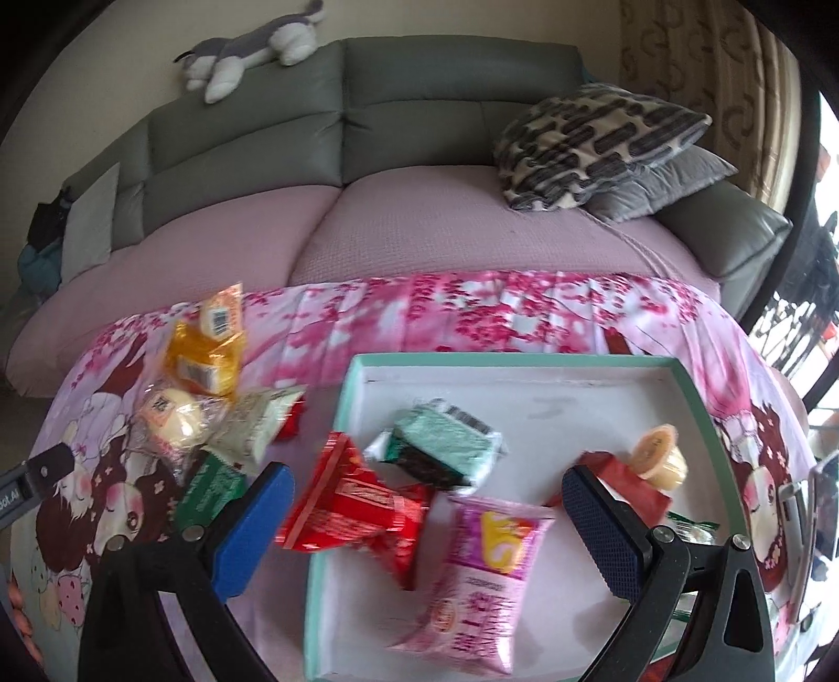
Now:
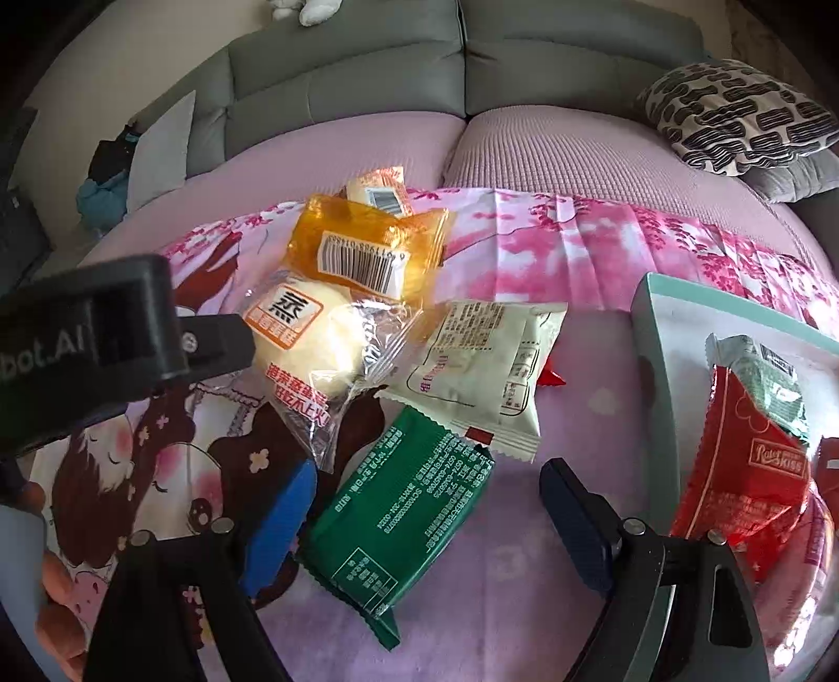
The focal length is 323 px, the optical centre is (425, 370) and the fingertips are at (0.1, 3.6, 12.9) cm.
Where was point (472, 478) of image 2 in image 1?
[229, 485]
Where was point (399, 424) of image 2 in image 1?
[207, 462]
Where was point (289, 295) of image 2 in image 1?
[161, 398]
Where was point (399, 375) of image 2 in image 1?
[211, 437]
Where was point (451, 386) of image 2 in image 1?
[227, 442]
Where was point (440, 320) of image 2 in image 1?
[235, 405]
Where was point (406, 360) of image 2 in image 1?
[217, 429]
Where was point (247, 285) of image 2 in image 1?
[149, 381]
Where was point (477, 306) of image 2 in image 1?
[251, 395]
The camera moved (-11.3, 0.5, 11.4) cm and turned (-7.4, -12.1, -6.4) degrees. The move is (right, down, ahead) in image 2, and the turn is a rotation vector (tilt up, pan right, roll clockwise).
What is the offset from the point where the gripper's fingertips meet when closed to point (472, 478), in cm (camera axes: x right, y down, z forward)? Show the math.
Match in image 1: (229, 485)
Lens distortion: too large to triangulate
Depth by eye: about 10.0 cm
Right of the camera: about 1.5 cm
Down from the camera: about 3.5 cm
From the fingertips = (right, down, depth) - fingertips = (1.5, 3.5, 10.0) - (0.1, 3.6, 12.9) = (1.4, -0.1, -2.9) cm
Would the fingertips close on that exact spot? maybe
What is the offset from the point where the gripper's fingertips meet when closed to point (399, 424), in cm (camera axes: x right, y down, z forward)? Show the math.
Match in image 1: (207, 462)
Lens distortion: too large to triangulate
Depth by eye: about 11.6 cm
Right of the camera = (x - centre x) * depth / focal length = (399 - 425) * 11.6 / 323 = -0.9 cm
Down from the camera = (y - centre y) * depth / focal length = (424 - 370) * 11.6 / 323 = 1.9 cm
From the fingertips = (right, down, depth) - fingertips = (-0.9, 1.9, 11.6) - (0.1, 3.6, 12.9) = (-1.0, -1.7, -1.3) cm
Would the fingertips close on that exact spot? no
